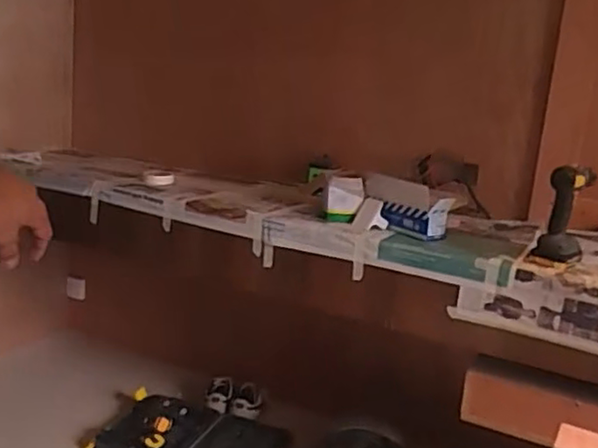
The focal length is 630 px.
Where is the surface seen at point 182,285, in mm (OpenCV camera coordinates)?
(-330, 174, 1790)

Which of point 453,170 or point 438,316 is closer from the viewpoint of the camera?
point 438,316

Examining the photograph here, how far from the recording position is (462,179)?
173.6cm

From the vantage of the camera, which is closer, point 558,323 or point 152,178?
point 558,323

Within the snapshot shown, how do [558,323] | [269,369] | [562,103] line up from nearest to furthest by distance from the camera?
1. [558,323]
2. [562,103]
3. [269,369]

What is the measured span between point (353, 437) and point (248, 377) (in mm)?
420

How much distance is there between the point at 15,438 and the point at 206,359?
593 mm

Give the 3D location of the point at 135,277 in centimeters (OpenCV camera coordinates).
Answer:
(-48.1, 15.8, 185.9)

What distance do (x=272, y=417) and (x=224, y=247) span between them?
75.6 cm

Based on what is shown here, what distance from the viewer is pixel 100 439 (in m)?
1.814

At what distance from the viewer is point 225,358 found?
6.550ft

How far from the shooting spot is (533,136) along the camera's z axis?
5.717ft

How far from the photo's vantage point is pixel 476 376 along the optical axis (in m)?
1.415

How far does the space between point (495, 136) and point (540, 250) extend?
0.512 m

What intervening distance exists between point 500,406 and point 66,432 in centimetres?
123.7

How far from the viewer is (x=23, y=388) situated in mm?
1983

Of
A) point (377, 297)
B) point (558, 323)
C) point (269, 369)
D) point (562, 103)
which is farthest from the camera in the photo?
point (269, 369)

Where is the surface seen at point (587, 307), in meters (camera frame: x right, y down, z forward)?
(0.567, 0.164, 1.244)

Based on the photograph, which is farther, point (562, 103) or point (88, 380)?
point (88, 380)

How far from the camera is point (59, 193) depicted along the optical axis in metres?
1.791

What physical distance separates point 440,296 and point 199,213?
2.118 feet

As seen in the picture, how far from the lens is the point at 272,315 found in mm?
1713

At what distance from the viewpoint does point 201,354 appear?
2.052 meters
